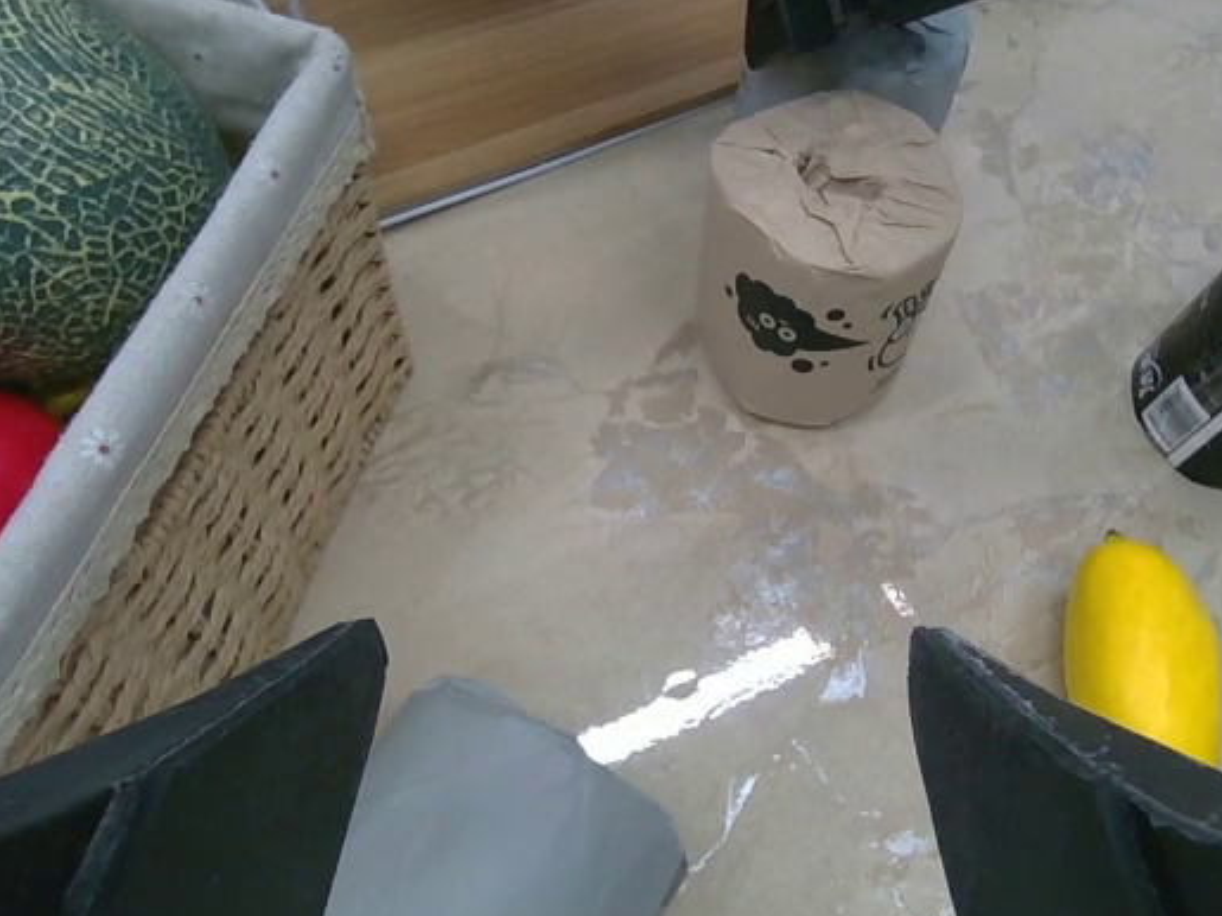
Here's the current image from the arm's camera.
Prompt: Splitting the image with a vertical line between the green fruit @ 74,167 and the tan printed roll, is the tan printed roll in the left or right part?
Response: right

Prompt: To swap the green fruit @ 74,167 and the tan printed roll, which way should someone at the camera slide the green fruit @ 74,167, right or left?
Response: right

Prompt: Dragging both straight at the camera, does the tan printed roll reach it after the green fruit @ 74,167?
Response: yes

